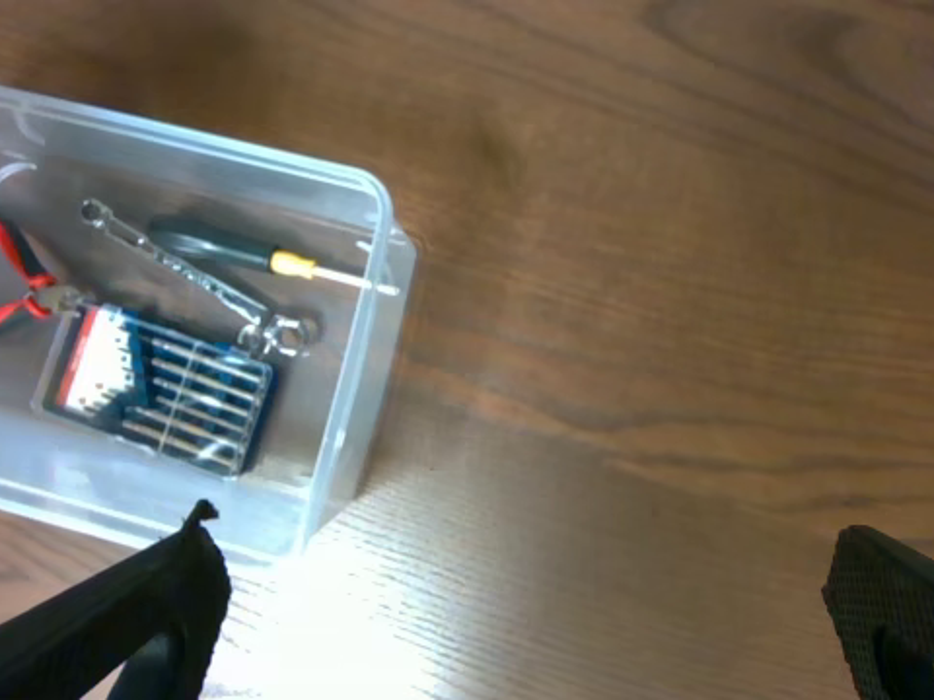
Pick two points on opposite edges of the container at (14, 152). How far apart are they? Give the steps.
True size ≈ 19.0 cm
Edges: (75, 530), (169, 127)
Size in pixels = sqrt((169 - 75)^2 + (530 - 127)^2) = 414 px
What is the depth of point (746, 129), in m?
0.362
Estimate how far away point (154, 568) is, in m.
0.081
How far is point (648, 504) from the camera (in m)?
0.355
